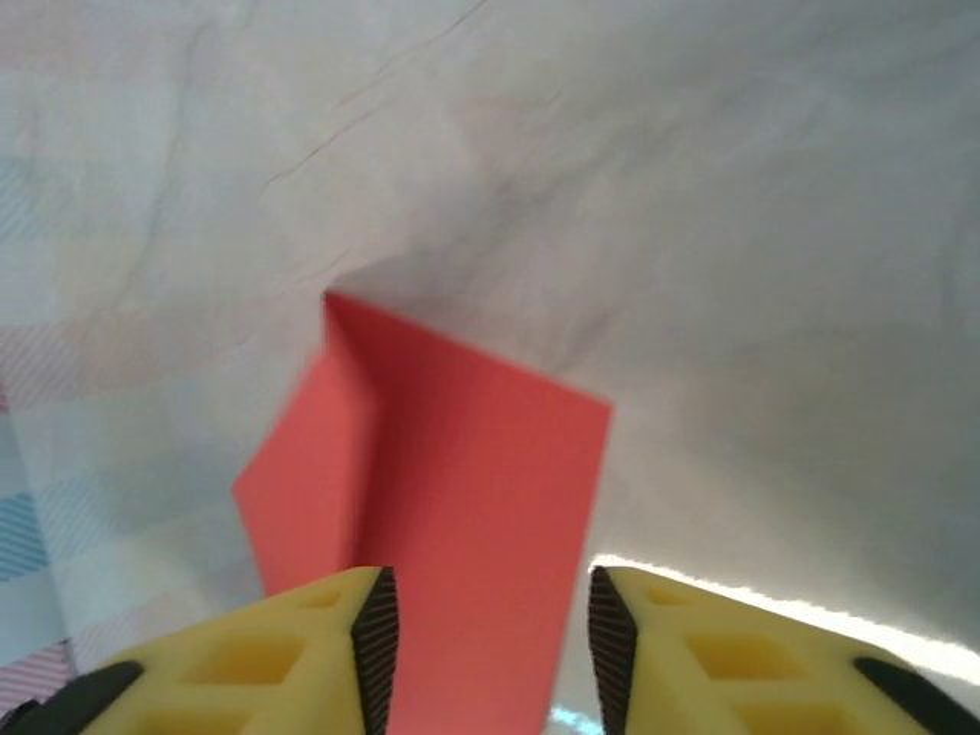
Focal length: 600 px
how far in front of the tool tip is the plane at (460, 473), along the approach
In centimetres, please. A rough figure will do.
6 cm.
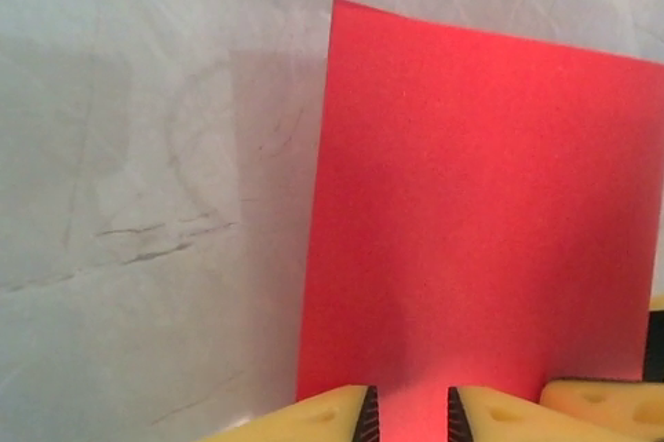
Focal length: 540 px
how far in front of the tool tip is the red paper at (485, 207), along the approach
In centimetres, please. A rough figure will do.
3 cm.
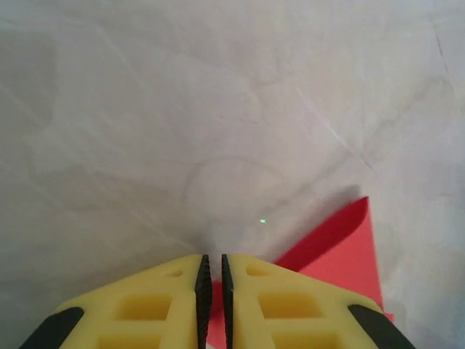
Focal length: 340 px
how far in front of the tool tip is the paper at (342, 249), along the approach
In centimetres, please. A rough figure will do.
2 cm.
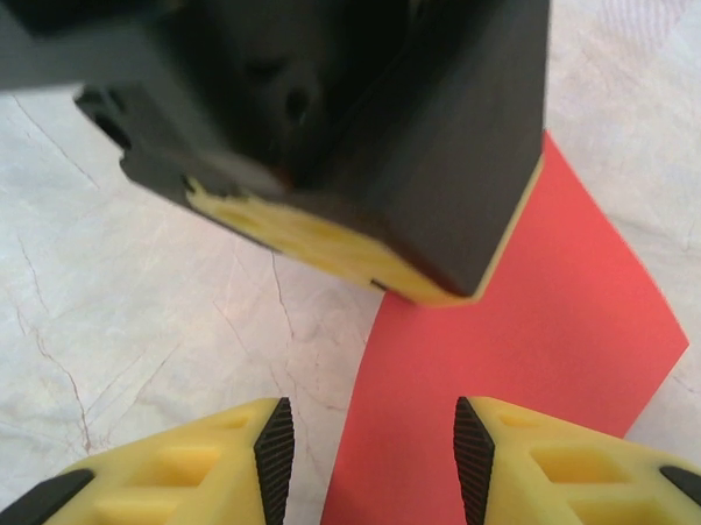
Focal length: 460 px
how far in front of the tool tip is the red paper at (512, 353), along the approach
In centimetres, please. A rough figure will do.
5 cm.
